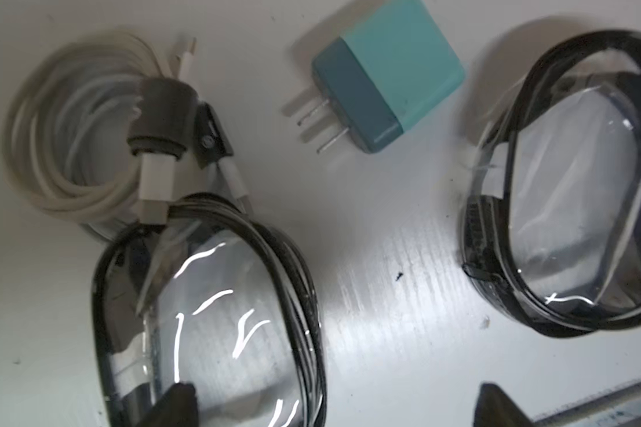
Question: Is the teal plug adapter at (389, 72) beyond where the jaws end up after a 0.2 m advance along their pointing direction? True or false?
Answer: False

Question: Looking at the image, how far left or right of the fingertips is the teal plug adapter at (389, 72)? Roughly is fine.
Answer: That's 2 cm to the right.

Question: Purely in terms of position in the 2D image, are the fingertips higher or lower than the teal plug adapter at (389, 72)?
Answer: In the 2D image, the fingertips appear lower than the teal plug adapter at (389, 72).

